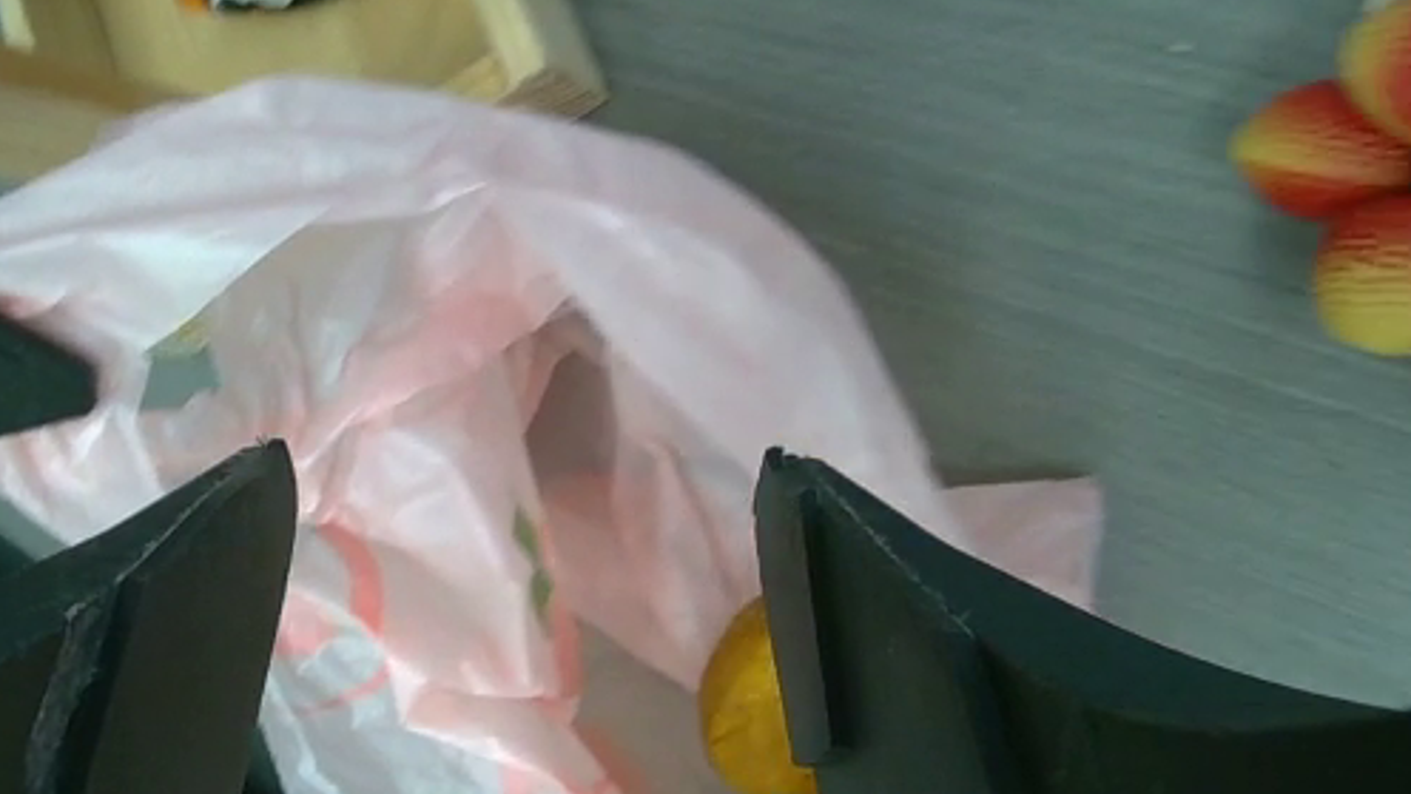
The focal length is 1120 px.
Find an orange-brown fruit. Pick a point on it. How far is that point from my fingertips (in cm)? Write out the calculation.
Where the fingertips would meet: pixel (526, 474), depth ≈ 14.9 cm
Orange-brown fruit: pixel (1386, 254), depth ≈ 25.4 cm
Forward = object depth − fingertip depth = 25.4 − 14.9 = 10.5 cm
Right of the fingertips ≈ 19.6 cm
Down from the fingertips ≈ -3.8 cm
Distance = √(forward² + right² + down²) = √(10.5² + 19.6² + (-3.8)²) = 22.6 cm
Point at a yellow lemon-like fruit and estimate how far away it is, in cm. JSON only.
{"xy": [743, 698], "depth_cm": 32.8}
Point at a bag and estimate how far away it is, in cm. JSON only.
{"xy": [564, 456], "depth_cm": 41.0}
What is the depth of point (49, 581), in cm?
9.5
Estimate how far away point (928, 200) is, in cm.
36.5
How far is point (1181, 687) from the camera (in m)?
0.071
